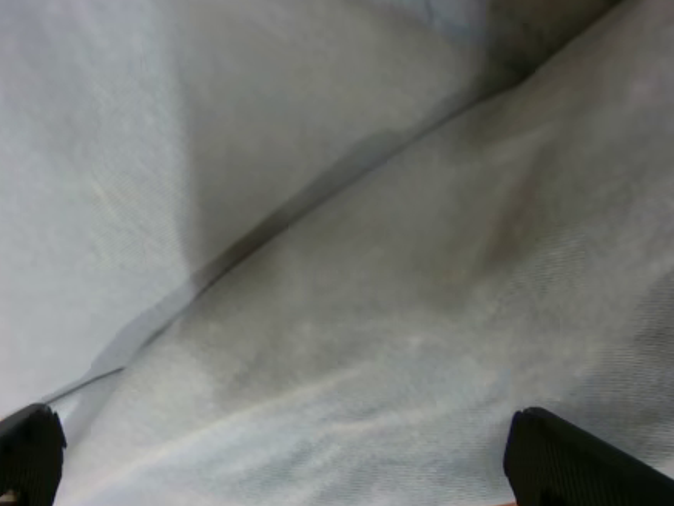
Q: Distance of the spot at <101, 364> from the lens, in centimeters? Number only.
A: 16.7
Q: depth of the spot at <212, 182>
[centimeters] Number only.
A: 11.7
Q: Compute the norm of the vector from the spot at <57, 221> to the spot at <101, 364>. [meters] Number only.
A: 0.059
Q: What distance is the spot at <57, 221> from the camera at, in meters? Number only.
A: 0.133
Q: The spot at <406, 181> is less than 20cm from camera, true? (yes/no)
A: yes
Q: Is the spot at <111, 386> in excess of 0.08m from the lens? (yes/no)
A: yes
